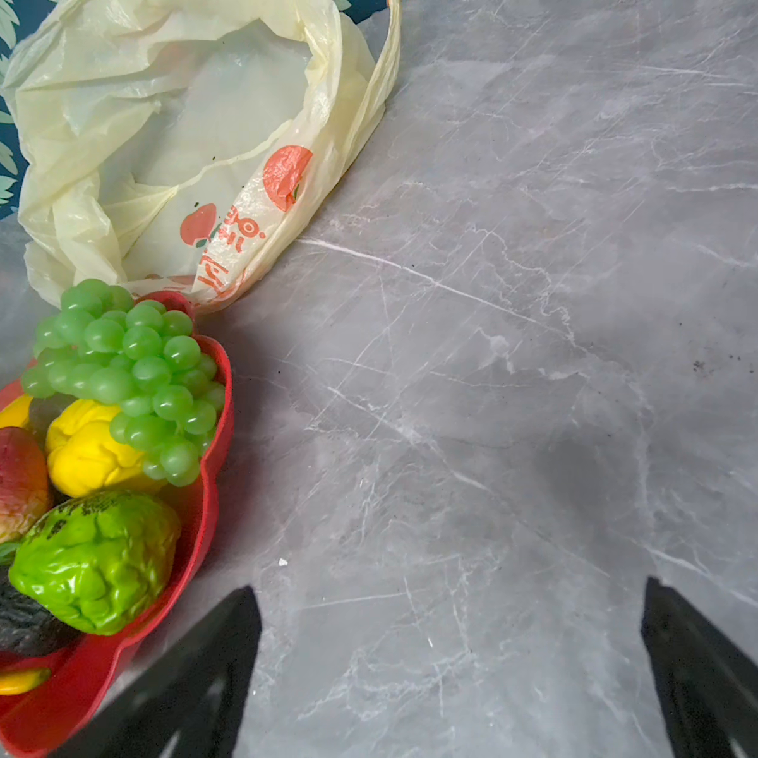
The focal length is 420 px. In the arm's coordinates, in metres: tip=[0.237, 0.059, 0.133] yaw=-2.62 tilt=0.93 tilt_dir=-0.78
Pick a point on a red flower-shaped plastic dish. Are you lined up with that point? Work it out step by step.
Red flower-shaped plastic dish: pixel (35, 719)
Spot straight below the gripper: (528, 595)
Gap right in the picture ~ -0.229 m
Gap up in the picture ~ -0.054 m
Picture right, in the arm's axes = (cos(yaw), sin(yaw)) = (cos(-2.62), sin(-2.62)) = (-0.867, -0.498)
Picture up, in the arm's axes = (-sin(yaw), cos(yaw)) = (0.498, -0.867)
Move = gap right * picture right + gap up * picture up = -0.229 * (-0.867, -0.498) + (-0.054) * (0.498, -0.867) = (0.172, 0.161) m
Target = tip + move = (0.237, 0.059) + (0.172, 0.161) = (0.409, 0.220) m
Length of the move = sqrt(0.172**2 + 0.161**2) = 0.236 m
Lined up (within 0.02 m)? 0.236 >= 0.02, so no
